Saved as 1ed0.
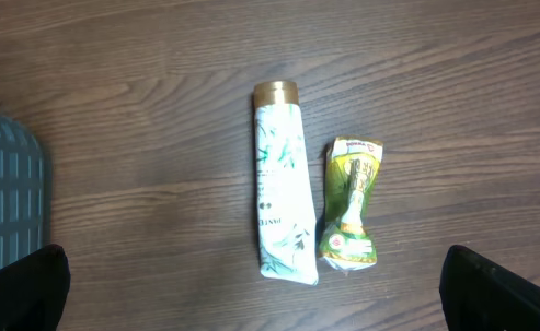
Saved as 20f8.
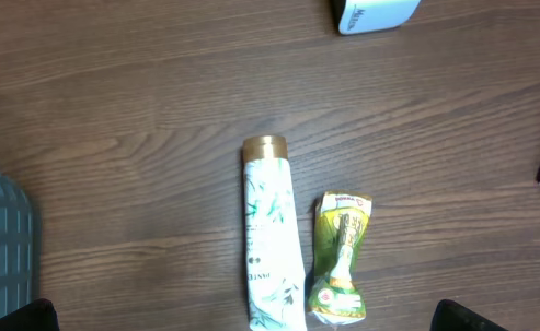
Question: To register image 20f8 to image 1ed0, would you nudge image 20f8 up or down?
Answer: Up.

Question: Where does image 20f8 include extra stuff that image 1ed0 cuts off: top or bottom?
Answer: Top.

